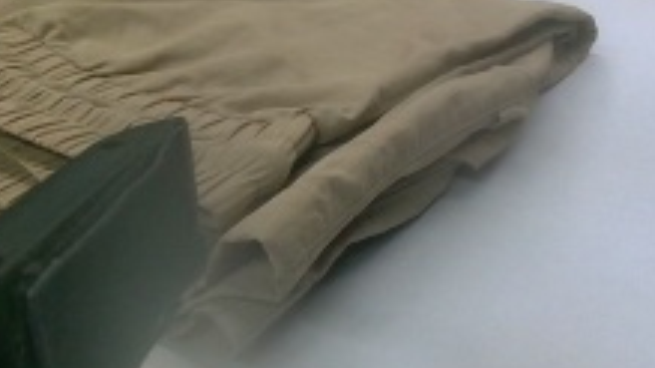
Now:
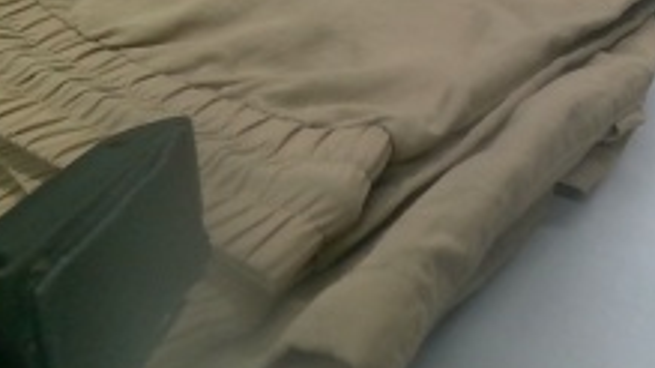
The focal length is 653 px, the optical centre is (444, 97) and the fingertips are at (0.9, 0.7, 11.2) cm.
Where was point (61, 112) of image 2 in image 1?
[61, 117]
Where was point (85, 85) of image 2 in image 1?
[80, 99]
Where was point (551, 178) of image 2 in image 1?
[438, 148]
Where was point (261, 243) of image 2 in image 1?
[209, 190]
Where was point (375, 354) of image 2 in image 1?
[279, 238]
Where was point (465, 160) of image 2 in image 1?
[368, 133]
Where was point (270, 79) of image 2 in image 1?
[228, 93]
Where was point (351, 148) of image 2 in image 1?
[283, 129]
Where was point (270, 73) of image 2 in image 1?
[229, 89]
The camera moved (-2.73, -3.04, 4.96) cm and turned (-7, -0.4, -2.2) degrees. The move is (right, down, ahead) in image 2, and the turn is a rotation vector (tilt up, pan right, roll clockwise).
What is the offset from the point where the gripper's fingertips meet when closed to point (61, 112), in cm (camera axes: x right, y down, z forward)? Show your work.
Match in image 1: (61, 117)
Lens distortion: small
With the camera's turn undone = (61, 117) rotated by (7, 0.4, 2.2) degrees = (66, 22)
Parallax in y = 22 − 112 = -90 px
Pixels from centre = 22 − 97 = -75 px
Depth = (focal length × move down − pixels from centre × move ahead) ÷ parallax = (653 × (-3.04) − (-75) × 4.96) ÷ (-90) = (-1985.12 − (-372)) ÷ (-90) = -1613.12 ÷ (-90) = 17.9 cm
Right of the camera = (x − centre x) × depth ÷ focal length = (61 − 444) × 17.9 ÷ 653 = -10.5 cm
Down from the camera = (y − centre y) × depth ÷ focal length = (112 − 97) × 17.9 ÷ 653 = 0.4 cm
Offset = (right, down, depth) − fingertips = (-10.5, 0.4, 17.9) − (0.9, 0.7, 11.2) = (-11.4, -0.3, 6.7) cm
Between the fingers? no
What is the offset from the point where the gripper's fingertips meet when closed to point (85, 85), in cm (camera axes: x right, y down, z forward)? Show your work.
Match in image 1: (80, 99)
Lens distortion: small
With the camera's turn undone = (80, 99) rotated by (7, 0.4, 2.2) degrees = (85, 5)
Parallax in y = 5 − 85 = -80 px
Pixels from centre = 5 − 97 = -92 px
Depth = (focal length × move down − pixels from centre × move ahead) ÷ parallax = (653 × (-3.04) − (-92) × 4.96) ÷ (-80) = (-1985.12 − (-456.32)) ÷ (-80) = -1528.8 ÷ (-80) = 19.1 cm
Right of the camera = (x − centre x) × depth ÷ focal length = (85 − 444) × 19.1 ÷ 653 = -10.5 cm
Down from the camera = (y − centre y) × depth ÷ focal length = (85 − 97) × 19.1 ÷ 653 = -0.4 cm
Offset = (right, down, depth) − fingertips = (-10.5, -0.4, 19.1) − (0.9, 0.7, 11.2) = (-11.4, -1.1, 7.9) cm
Between the fingers? no
